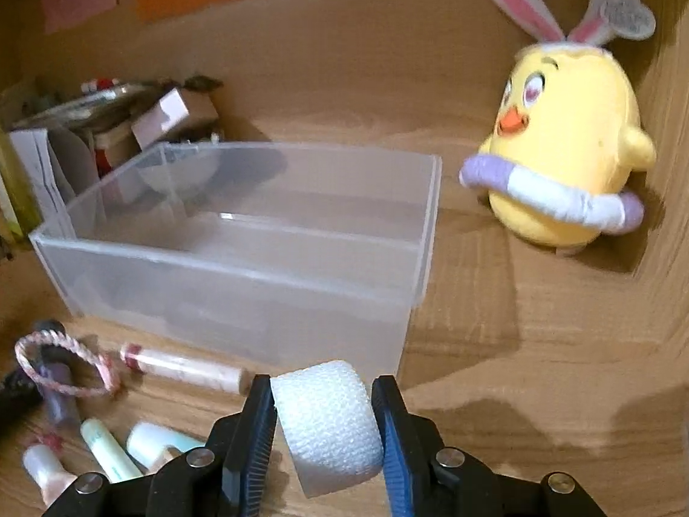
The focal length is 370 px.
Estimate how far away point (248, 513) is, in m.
0.067
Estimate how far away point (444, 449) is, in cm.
7.8
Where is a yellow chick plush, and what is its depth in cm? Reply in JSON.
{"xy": [561, 154], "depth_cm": 20.5}
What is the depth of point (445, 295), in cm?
24.8
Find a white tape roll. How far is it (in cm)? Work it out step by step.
Pixel: (325, 413)
Edge pixels: (285, 440), (373, 414)
Apparent span = √((373 − 285)² + (440 − 414)²) = 92 px
Physical span ≈ 2.4 cm
Distance from the camera = focal length × physical span ÷ apparent span = 370 × 2.4 ÷ 92 = 9.7 cm
